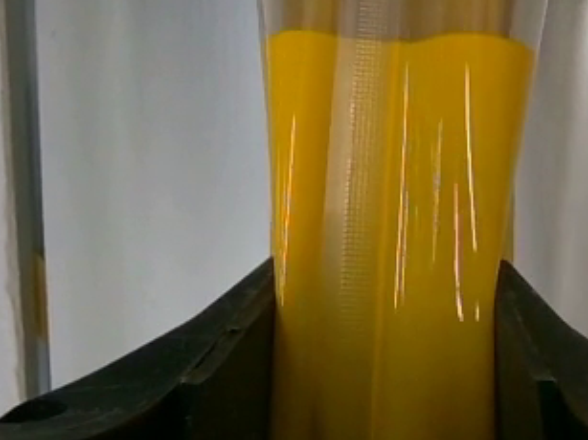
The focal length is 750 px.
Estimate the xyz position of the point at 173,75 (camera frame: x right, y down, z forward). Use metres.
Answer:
(-0.045, -0.055, 0.292)

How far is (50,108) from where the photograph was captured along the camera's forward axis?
0.32 metres

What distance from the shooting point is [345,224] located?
12.5 cm

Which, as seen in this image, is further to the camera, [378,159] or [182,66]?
[182,66]

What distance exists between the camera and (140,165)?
0.30 metres

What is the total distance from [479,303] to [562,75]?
13.6 cm

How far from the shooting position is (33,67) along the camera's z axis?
320mm

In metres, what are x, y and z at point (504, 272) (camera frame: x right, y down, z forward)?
(0.036, 0.009, 0.126)

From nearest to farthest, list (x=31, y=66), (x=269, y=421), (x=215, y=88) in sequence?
1. (x=269, y=421)
2. (x=215, y=88)
3. (x=31, y=66)

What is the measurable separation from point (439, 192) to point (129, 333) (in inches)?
8.73

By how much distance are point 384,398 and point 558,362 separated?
0.04 metres

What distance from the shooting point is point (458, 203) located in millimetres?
121

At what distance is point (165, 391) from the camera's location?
0.277 ft

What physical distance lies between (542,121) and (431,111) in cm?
12.4

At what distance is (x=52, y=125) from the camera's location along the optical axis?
0.32 meters

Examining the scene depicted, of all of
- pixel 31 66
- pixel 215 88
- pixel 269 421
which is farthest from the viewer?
pixel 31 66

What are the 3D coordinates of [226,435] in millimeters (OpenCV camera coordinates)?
(-8, 26, 96)

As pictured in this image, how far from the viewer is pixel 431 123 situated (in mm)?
123

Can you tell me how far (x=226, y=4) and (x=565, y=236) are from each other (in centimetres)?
14.6

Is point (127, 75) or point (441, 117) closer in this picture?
point (441, 117)

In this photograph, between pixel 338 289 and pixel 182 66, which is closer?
pixel 338 289

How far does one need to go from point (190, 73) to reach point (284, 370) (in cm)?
18.7

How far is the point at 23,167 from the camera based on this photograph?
1.075 feet
